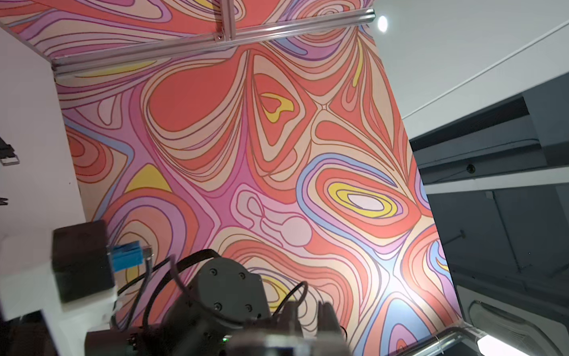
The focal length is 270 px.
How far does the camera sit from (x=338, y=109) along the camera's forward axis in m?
0.844

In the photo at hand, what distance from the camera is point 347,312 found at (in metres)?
0.793

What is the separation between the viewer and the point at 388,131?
85.6 cm

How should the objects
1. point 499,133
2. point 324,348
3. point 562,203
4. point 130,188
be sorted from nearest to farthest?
point 324,348 < point 130,188 < point 562,203 < point 499,133

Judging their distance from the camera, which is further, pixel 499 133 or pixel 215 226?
pixel 499 133

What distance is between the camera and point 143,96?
774 mm

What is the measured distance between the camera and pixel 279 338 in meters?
0.067

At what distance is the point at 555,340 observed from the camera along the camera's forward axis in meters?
1.699

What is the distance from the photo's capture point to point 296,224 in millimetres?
792

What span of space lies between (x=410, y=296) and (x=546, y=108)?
166.6 centimetres

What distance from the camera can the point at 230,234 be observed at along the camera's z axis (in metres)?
0.766

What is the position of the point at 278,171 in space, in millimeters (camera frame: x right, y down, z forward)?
(-14, -20, 799)

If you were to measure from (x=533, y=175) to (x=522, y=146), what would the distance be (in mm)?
672

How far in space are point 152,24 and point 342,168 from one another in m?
0.632

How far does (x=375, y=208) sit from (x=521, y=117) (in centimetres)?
196.9

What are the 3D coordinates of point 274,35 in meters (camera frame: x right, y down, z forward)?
(-0.031, -0.422, 0.832)

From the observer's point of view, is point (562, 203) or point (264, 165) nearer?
point (264, 165)

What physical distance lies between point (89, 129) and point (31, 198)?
11.24 inches

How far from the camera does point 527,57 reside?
1.372 m

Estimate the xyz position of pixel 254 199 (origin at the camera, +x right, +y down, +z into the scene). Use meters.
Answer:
(-0.084, 0.055, 0.783)

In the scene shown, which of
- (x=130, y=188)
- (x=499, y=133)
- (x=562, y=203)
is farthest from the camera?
(x=499, y=133)

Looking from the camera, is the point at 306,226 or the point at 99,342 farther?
the point at 306,226

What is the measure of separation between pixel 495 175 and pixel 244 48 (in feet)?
6.215
